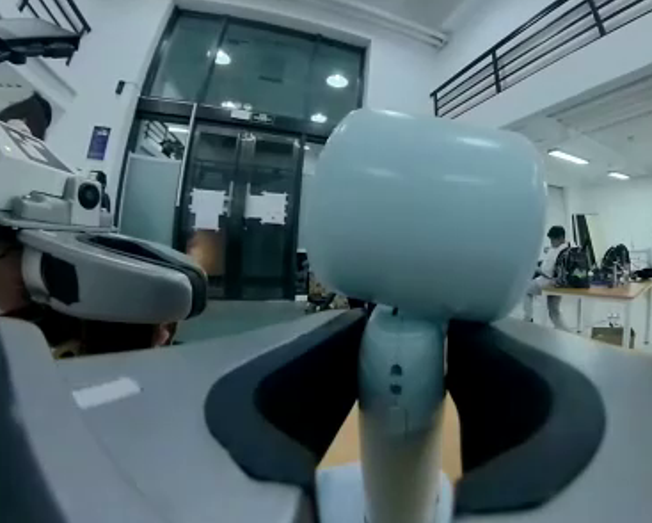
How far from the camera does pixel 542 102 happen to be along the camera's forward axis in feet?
5.29

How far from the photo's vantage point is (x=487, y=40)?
219.6cm

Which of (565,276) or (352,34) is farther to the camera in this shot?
(352,34)

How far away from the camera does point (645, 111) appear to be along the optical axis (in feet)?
3.91

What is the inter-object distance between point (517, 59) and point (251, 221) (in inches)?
151.08

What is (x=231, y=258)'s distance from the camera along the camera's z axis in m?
3.60

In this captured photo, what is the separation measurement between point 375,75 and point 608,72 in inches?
120.08

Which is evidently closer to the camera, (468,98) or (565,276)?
(565,276)

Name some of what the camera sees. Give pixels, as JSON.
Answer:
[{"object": "small white fan", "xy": [423, 212]}]

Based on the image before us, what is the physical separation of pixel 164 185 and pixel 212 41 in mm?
2085

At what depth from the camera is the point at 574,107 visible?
5.272ft

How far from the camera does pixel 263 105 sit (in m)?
3.33

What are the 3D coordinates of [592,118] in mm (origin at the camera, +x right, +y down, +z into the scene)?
(2934, -1457, 1707)

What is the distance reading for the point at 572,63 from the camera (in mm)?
1188

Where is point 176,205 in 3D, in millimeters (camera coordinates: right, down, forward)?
(-1894, -599, 3343)

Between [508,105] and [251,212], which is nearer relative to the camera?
[508,105]

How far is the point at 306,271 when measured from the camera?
12.445ft

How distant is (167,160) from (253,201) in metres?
1.24
